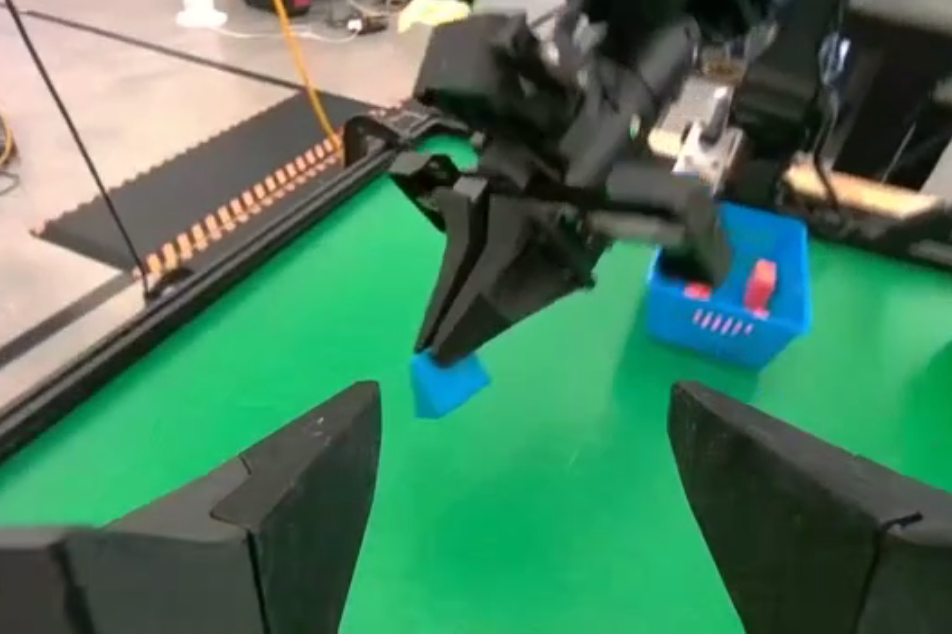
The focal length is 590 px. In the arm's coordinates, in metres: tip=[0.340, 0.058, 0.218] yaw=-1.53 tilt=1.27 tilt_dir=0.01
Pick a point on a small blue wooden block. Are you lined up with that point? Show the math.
Small blue wooden block: pixel (452, 385)
Going straight down, the gripper lands: below the image
Offset right in the image ~ -0.011 m
Offset up in the image ~ 0.118 m
Image right, in the arm's axes = (cos(yaw), sin(yaw)) = (cos(-1.53), sin(-1.53)) = (0.041, -0.999)
Image up, in the arm's axes = (-sin(yaw), cos(yaw)) = (0.999, 0.041)
Move = offset right * image right + offset up * image up = -0.011 * (0.041, -0.999) + 0.118 * (0.999, 0.041) = (0.117, 0.016) m
Target = tip + move = (0.340, 0.058) + (0.117, 0.016) = (0.457, 0.074) m
Distance to move = sqrt(0.117**2 + 0.016**2) = 0.118 m
Lined up (within 0.02 m)? 0.118 >= 0.02, so no
